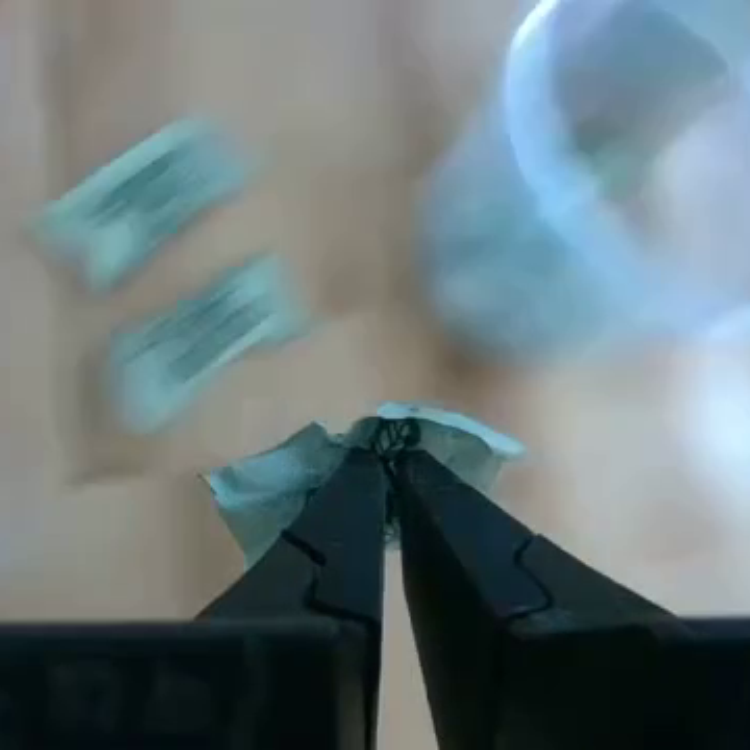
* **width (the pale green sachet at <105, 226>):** 1.0 inches
